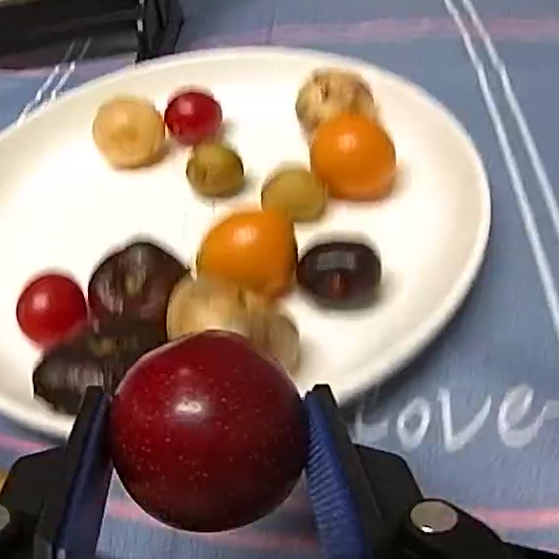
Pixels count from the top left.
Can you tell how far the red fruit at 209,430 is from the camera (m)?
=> 0.101 m
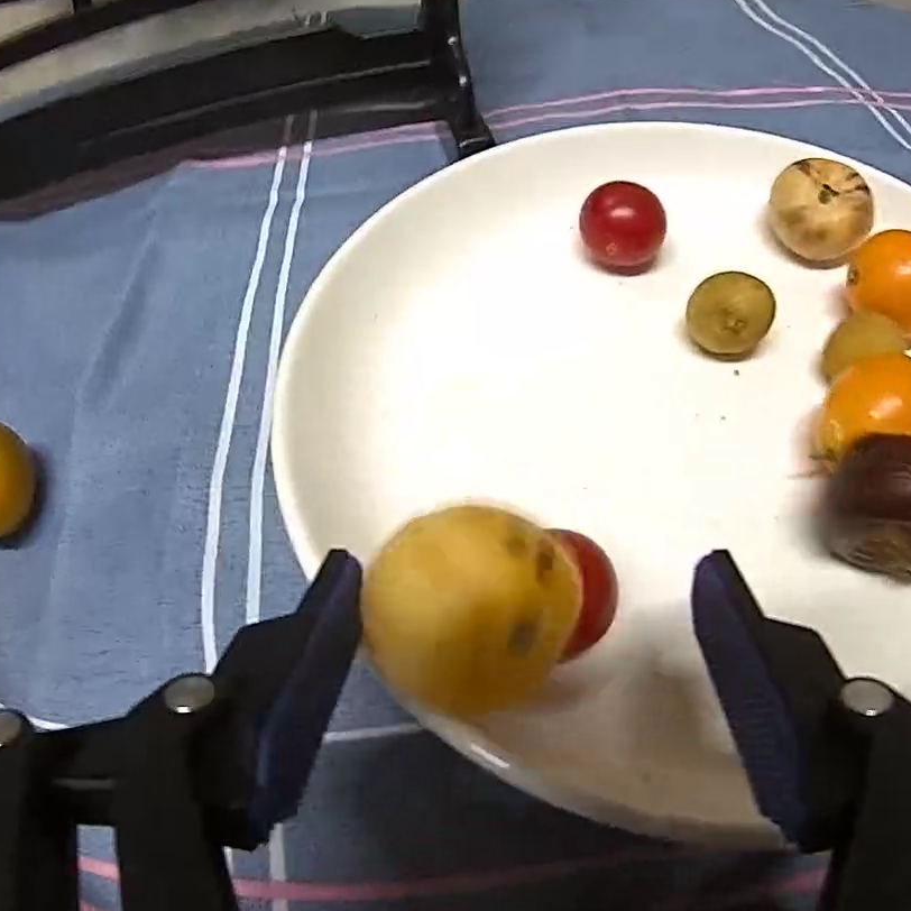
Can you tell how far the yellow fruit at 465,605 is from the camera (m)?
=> 0.103 m
